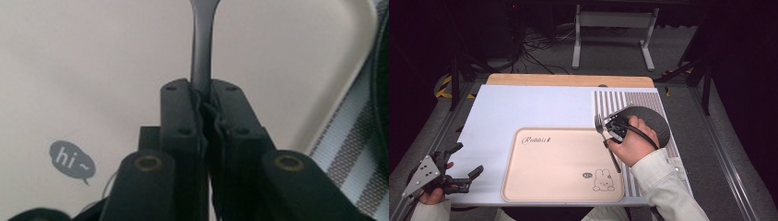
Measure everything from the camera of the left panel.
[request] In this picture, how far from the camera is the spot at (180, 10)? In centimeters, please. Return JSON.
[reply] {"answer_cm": 21.3}
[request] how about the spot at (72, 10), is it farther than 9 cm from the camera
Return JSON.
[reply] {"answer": true}
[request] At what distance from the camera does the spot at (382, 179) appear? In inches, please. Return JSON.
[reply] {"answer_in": 8.2}
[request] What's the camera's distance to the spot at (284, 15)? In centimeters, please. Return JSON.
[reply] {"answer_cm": 21.1}
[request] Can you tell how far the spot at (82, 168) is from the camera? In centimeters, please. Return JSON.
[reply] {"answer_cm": 20.9}
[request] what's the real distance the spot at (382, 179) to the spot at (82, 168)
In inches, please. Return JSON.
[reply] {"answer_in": 7.0}
